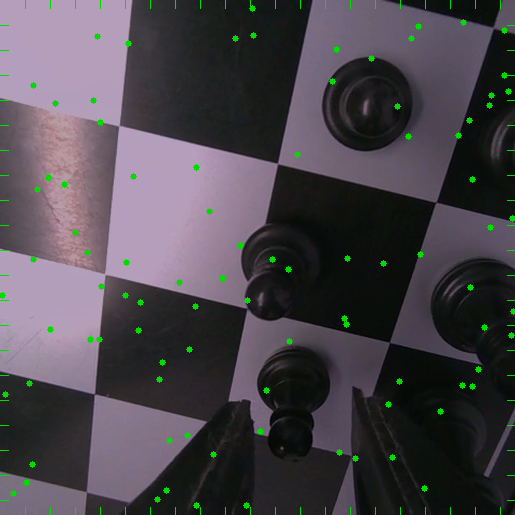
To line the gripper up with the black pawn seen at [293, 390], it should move 0.004 m to the left and 0.006 m up.
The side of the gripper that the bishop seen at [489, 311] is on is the right.
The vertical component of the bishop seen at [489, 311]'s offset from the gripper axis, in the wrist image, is 0.029 m up.
